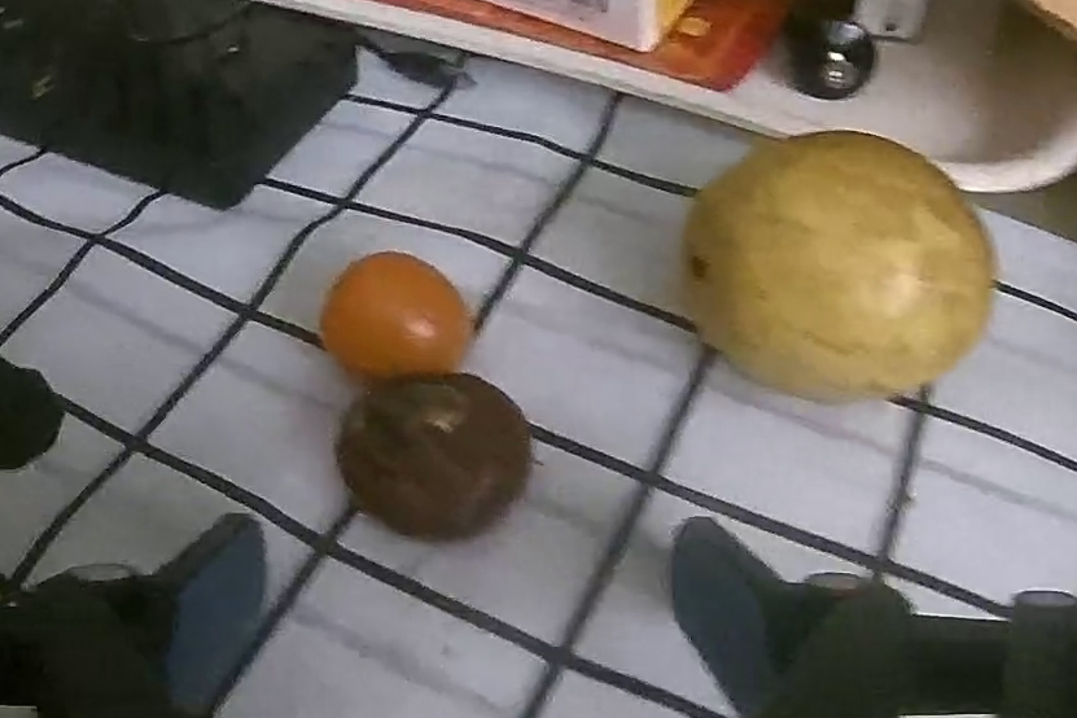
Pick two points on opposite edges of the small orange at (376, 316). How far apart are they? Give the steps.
Physical size ≈ 2.8 cm
Edge pixels: (321, 323), (467, 307)
Size in the image = √((467 - 321)² + (323 - 307)²) = 147 px
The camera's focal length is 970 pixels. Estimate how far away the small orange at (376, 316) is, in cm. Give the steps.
Distance = focal length · physical size / size in the image = 970 · 2.8 / 147 = 18.5 cm
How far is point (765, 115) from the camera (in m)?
0.230
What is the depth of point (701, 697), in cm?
14.8
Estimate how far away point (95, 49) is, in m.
0.262
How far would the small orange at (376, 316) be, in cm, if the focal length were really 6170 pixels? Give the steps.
Distance = focal length · physical size / size in the image = 6170 · 2.8 / 147 = 117.5 cm
